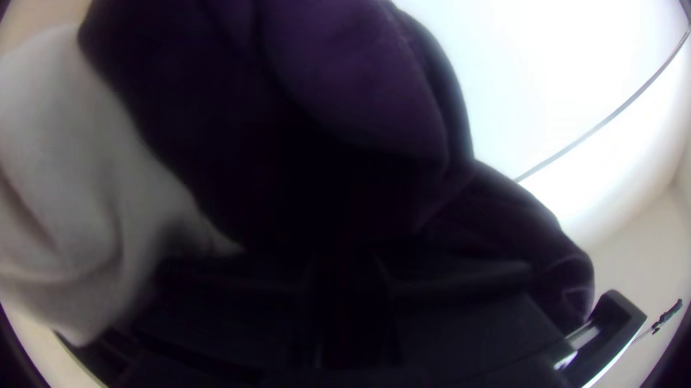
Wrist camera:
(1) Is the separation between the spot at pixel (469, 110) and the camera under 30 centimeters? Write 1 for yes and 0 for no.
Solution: 0
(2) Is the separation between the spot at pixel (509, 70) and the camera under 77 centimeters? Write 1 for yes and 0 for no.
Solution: 1
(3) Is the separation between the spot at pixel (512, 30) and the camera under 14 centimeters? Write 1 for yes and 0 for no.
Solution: 0
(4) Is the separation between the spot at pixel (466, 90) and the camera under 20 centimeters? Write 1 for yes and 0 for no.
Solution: 0
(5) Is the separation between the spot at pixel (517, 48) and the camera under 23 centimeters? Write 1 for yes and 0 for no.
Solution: 0
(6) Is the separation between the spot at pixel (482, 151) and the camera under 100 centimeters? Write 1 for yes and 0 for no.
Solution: 1
